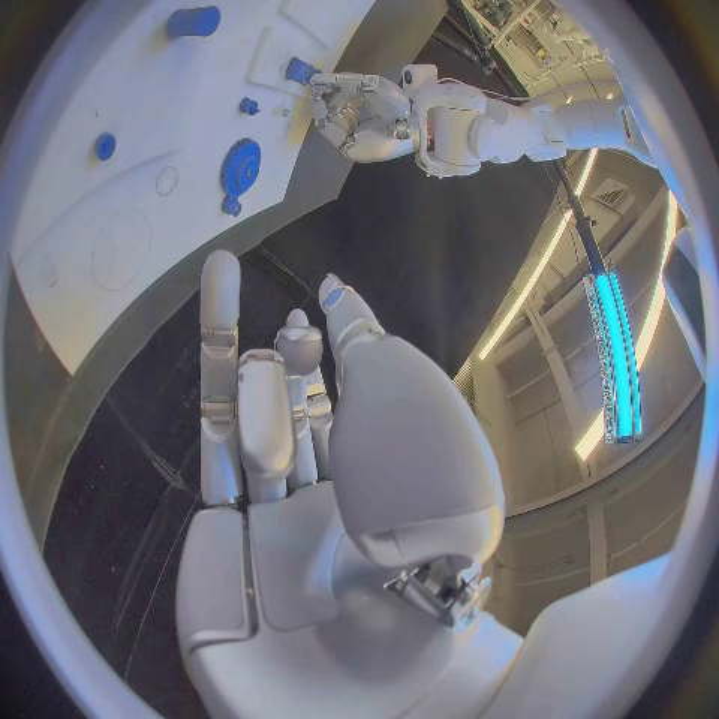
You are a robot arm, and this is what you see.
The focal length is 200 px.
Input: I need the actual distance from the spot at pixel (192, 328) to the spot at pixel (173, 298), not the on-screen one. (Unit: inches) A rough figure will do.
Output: 23 in or so.
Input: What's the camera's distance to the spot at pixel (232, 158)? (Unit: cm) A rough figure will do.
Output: I'd say 15 cm.
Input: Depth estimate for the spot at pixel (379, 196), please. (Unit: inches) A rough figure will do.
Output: Its depth is about 32 in.
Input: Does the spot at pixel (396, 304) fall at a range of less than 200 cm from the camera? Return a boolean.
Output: true
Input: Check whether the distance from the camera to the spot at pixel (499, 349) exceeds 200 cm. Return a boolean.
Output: true
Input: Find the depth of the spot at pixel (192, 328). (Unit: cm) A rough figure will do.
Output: The spot at pixel (192, 328) sits about 64 cm away.
